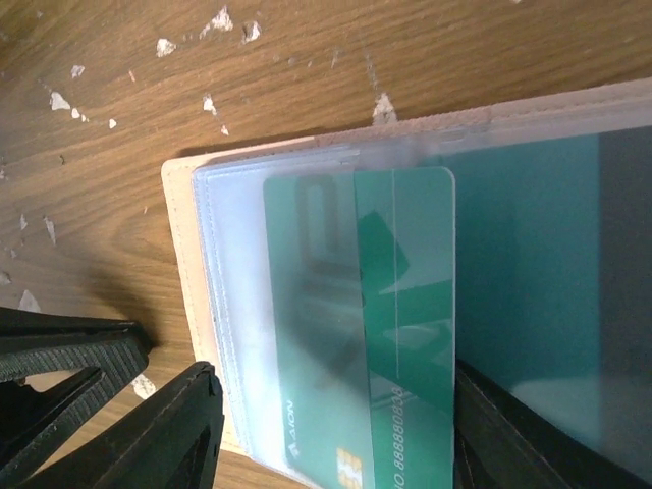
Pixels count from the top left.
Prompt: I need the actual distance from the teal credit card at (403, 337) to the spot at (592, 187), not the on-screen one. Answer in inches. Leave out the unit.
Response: 1.8

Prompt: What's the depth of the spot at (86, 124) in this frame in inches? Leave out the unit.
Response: 6.1

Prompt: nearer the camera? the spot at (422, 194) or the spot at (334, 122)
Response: spot at (422, 194)

